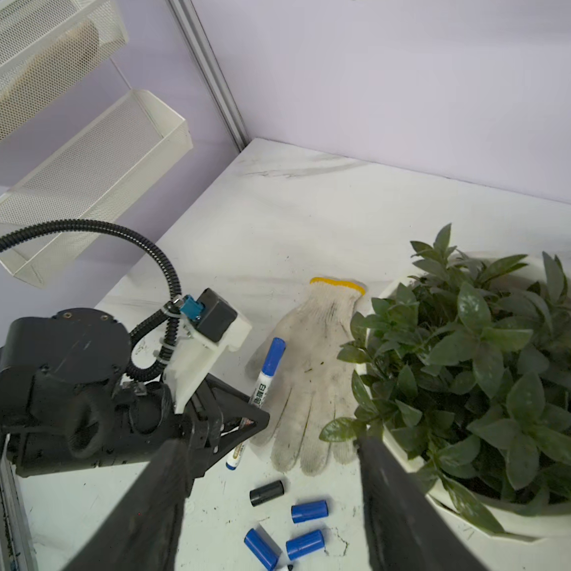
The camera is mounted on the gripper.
When a scanner sweeps this picture from top to bottom, does it reach the black cap at (271, 491) later than the white work glove? Return JSON.
Answer:
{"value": "yes"}
If someone pokes the left side of the white work glove from the camera's perspective, does it slide farther or closer with respect to the plant? Return JSON.
Answer:
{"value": "closer"}
Which side of the image centre has room free of the plant, right or left? Return JSON.
Answer:
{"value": "left"}
If a second camera were placed far out along the first camera's view direction, facing back at it, which object would it see as closer, the black cap at (271, 491) or the plant? Return JSON.
Answer:
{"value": "the black cap"}
If the gripper always grabs whichever remaining object is closest to the camera, would it grab the plant later than the white work glove? Return JSON.
Answer:
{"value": "no"}
